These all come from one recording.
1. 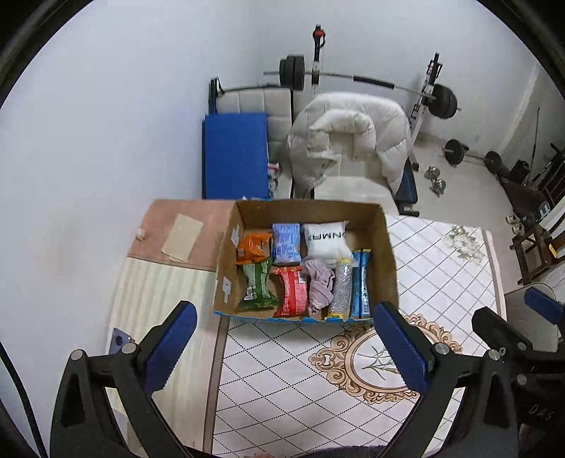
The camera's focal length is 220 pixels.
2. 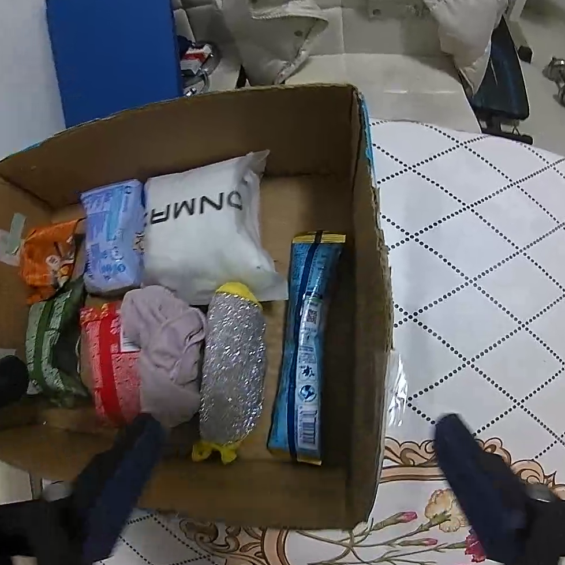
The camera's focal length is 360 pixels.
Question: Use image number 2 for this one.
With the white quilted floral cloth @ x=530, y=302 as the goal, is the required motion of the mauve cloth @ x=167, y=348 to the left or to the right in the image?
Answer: Right

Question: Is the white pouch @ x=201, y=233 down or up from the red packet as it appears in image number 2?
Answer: Up

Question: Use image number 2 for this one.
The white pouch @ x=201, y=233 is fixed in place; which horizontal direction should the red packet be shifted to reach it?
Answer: Right

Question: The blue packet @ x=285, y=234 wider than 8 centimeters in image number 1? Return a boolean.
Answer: False

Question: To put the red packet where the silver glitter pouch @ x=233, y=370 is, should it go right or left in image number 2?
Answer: Right

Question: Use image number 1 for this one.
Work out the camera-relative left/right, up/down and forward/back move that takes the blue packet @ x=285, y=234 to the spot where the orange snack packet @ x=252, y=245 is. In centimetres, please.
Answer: 7.3 centimeters left, 2.5 centimeters down, 3.0 centimeters back

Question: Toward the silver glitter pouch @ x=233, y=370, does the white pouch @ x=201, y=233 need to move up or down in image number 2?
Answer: Down

